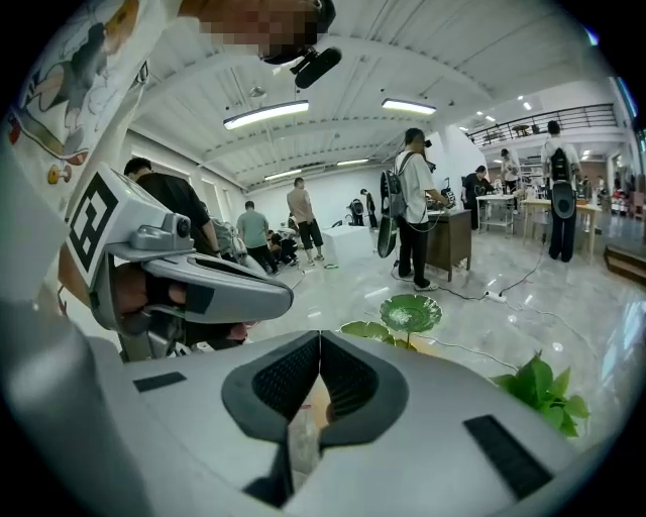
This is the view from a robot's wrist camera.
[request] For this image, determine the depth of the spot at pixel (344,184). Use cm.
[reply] 481.9 cm
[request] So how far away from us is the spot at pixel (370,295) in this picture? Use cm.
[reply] 169.8 cm
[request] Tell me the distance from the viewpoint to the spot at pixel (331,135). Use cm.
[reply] 304.5 cm
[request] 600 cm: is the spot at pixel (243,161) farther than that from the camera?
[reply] No
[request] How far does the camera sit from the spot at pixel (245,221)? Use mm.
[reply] 2597 mm
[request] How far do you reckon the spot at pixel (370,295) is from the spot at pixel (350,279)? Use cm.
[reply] 54.8 cm
